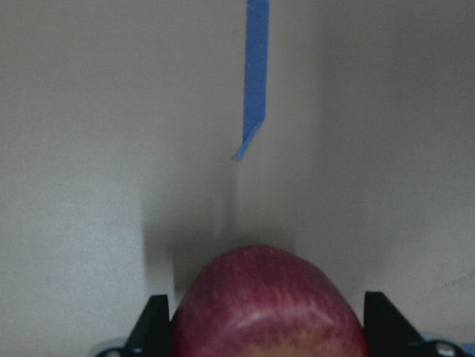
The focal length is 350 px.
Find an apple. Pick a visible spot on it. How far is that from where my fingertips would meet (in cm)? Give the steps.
Where the fingertips would meet: at (264, 303), depth ≈ 16.0 cm
Apple: at (260, 301), depth ≈ 10.8 cm
Ahead = object depth − fingertip depth = 10.8 − 16.0 = -5.2 cm
Right of the fingertips ≈ -0.5 cm
Down from the fingertips ≈ -1.9 cm
Straight-line distance = √(ahead² + right² + down²) = √((-5.2)² + (-0.5)² + (-1.9)²) = 5.6 cm
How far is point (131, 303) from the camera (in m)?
0.16
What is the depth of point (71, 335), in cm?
16.0
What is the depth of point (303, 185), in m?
0.16
